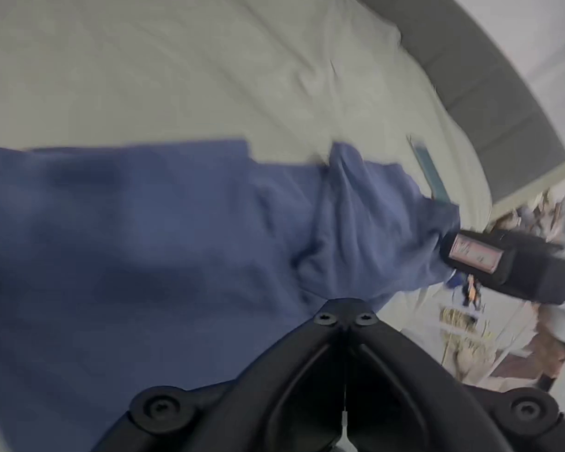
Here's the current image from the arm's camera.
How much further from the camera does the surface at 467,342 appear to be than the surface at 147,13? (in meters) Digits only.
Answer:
0.889
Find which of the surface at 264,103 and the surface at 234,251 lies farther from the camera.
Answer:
surface at 264,103
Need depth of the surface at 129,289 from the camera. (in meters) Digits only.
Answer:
0.128
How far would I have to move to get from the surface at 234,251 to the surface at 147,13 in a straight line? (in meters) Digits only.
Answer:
0.244
